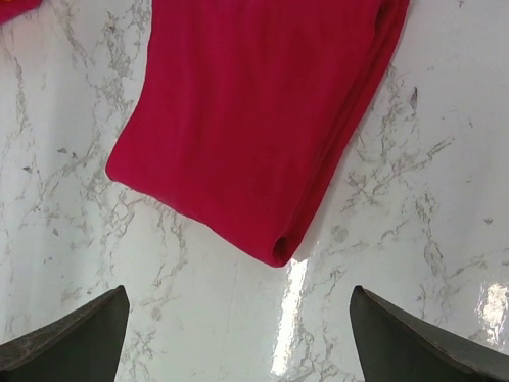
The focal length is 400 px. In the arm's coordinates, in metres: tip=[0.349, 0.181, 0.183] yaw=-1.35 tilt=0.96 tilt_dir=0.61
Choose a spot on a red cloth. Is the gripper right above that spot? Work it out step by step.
Red cloth: at (259, 90)
Where the gripper would land: (347, 269)
Offset right in the picture ≈ -0.052 m
Offset up in the picture ≈ 0.132 m
Picture right, in the arm's axes = (cos(yaw), sin(yaw)) = (cos(-1.35), sin(-1.35)) = (0.219, -0.976)
Picture up, in the arm's axes = (-sin(yaw), cos(yaw)) = (0.976, 0.219)
Move = offset right · picture right + offset up · picture up = -0.052 · (0.219, -0.976) + 0.132 · (0.976, 0.219) = (0.117, 0.080) m
Target = tip + move = (0.349, 0.181) + (0.117, 0.080) = (0.466, 0.261) m
Distance to move = √(0.117² + 0.080²) = 0.142 m
Lined up (within 0.02 m)? 0.142 ≥ 0.02, so no
